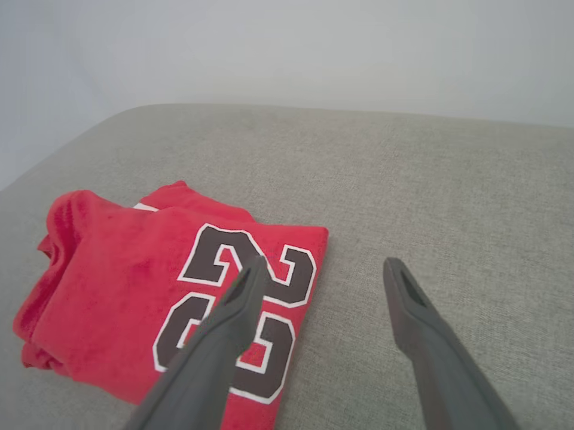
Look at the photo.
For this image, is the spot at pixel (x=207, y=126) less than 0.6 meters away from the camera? Yes.
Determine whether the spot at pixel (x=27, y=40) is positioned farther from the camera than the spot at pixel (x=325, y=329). Yes.
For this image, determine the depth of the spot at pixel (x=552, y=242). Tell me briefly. Close to 0.18 meters.
